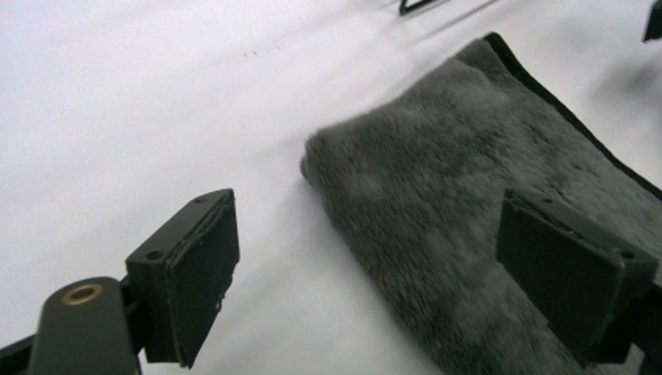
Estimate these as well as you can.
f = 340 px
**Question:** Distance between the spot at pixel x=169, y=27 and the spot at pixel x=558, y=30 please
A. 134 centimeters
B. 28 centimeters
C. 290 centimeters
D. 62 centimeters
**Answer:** B. 28 centimeters

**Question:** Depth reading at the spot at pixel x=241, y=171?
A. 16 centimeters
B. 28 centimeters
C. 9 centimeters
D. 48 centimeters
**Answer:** A. 16 centimeters

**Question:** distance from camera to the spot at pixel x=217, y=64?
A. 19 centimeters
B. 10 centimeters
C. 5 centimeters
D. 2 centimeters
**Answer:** A. 19 centimeters

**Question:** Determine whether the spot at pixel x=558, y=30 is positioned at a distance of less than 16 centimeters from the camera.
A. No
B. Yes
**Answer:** A. No

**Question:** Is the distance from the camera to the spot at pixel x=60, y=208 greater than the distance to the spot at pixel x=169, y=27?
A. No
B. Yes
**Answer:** A. No

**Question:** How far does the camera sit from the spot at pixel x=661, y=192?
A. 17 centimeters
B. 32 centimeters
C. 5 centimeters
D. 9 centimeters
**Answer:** A. 17 centimeters

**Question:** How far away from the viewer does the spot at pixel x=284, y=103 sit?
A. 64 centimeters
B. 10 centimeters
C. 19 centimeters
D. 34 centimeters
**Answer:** C. 19 centimeters

